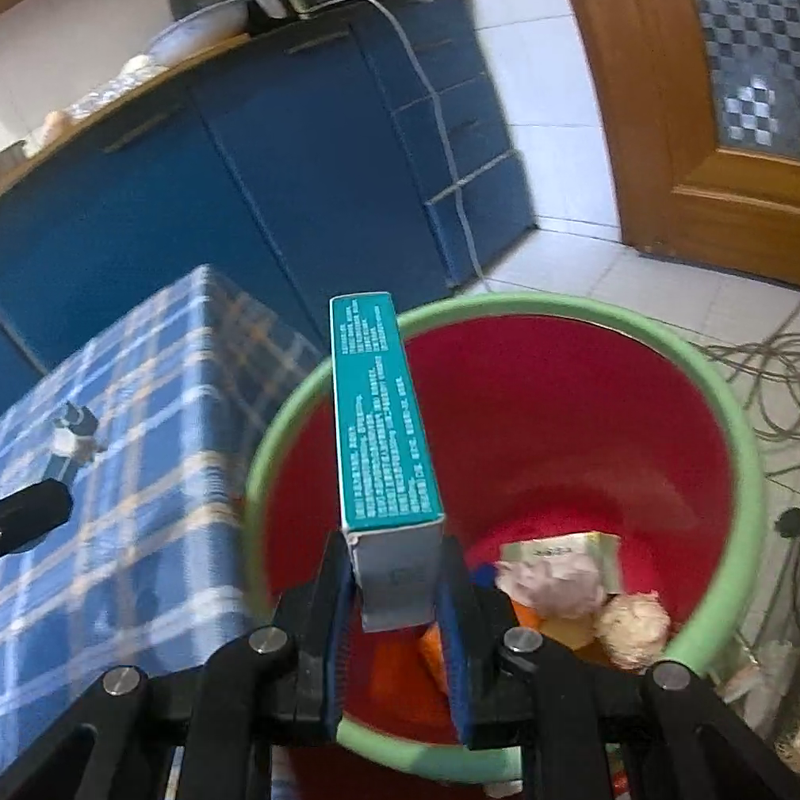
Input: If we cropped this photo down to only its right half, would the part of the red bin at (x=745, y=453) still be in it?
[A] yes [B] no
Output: A
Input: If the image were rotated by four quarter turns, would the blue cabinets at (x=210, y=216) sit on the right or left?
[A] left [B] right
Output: A
